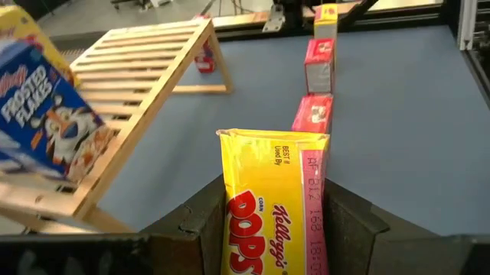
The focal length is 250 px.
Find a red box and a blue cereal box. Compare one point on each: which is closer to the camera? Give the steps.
Red box: pixel (314, 114), depth ≈ 31.5 cm
Blue cereal box: pixel (55, 134), depth ≈ 23.4 cm
Compare the depths: 23.4 < 31.5
Answer: blue cereal box
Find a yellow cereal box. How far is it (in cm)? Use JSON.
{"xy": [272, 160], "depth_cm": 8.7}
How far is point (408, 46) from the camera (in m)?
0.560
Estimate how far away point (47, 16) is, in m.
4.624
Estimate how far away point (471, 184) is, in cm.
34.4
